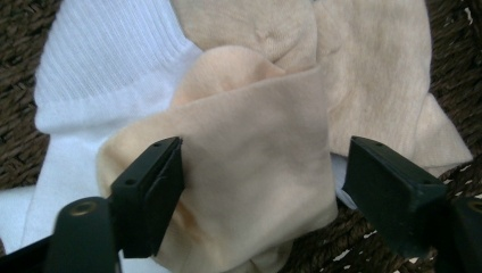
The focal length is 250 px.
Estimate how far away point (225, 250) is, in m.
0.114
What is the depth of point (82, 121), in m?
0.108
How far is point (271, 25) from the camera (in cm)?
10.7
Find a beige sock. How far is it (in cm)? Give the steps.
Location: (258, 196)
Opposite edges: (176, 95), (301, 234)
Span in the image = √((301 − 176)² + (234 − 95)²) = 187 px
Actual span ≈ 8.9 cm
Depth = focal length × actual span ÷ span in the image = 250 × 8.9 ÷ 187 = 11.9 cm
